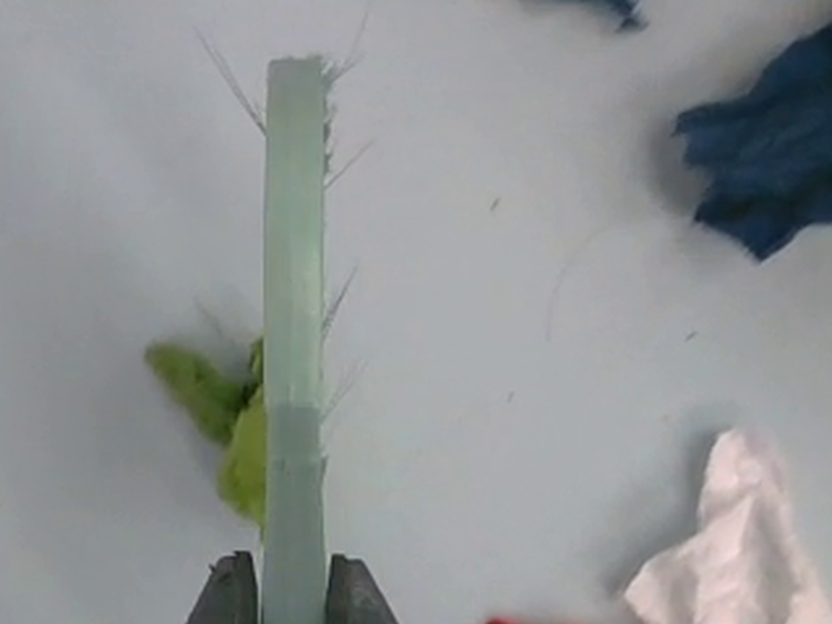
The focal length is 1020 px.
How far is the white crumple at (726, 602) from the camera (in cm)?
34.2
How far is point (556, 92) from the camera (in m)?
0.363
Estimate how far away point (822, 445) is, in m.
0.350
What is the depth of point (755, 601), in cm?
35.2
